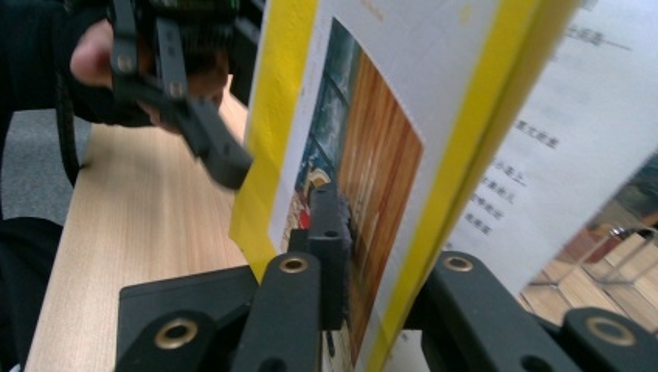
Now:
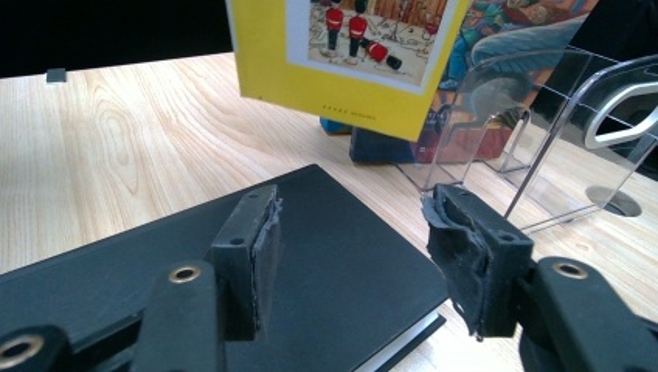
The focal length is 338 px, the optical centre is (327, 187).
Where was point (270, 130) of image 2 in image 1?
hidden
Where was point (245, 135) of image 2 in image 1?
hidden
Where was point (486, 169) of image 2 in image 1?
[583, 275]
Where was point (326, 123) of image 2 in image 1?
hidden
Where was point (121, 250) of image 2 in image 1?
[239, 287]
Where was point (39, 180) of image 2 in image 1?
[157, 179]
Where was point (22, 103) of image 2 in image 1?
hidden
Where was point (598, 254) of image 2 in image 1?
out of view
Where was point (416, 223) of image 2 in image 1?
hidden
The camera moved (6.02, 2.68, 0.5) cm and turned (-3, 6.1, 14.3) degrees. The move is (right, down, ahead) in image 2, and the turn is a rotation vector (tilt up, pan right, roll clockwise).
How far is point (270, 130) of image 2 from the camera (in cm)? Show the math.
In image 1: hidden, so can't triangulate
Estimated depth ~ 38.5 cm
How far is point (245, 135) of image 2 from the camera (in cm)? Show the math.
In image 1: hidden, so can't triangulate
Estimated depth ~ 37.3 cm
